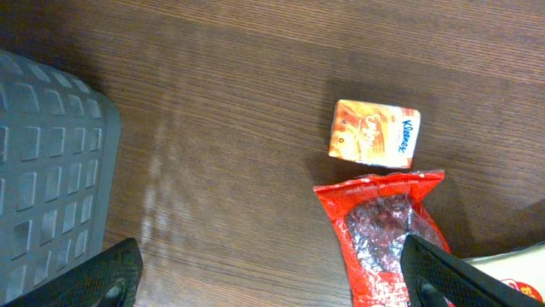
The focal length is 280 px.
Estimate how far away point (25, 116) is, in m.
0.19
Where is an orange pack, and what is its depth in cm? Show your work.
Location: (375, 128)
Edges: (332, 128), (416, 140)
Size in pixels = √((416 - 332)² + (140 - 128)²) = 85 px
Actual size ≈ 7.4 cm
Depth = focal length × actual size / size in pixels = 280 × 7.4 / 85 = 24.4 cm
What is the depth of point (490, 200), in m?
0.27
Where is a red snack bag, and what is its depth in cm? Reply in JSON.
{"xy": [373, 207], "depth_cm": 24.8}
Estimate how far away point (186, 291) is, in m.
0.32
